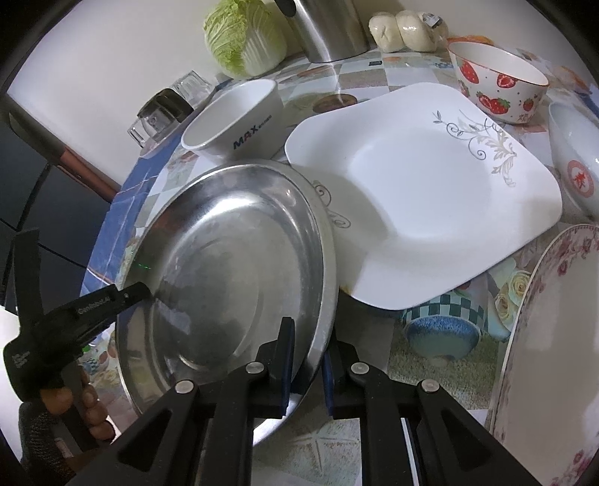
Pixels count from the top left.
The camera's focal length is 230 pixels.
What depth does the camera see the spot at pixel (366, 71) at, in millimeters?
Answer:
approximately 224 mm
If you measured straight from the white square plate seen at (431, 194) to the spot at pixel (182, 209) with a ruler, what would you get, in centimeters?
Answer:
approximately 22.0 cm
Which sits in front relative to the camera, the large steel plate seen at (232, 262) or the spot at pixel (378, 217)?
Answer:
the spot at pixel (378, 217)
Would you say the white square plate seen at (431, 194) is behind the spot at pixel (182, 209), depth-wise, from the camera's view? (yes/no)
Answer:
no
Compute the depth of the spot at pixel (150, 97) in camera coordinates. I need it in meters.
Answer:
approximately 0.491 m
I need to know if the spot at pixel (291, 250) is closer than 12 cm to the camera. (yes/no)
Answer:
no
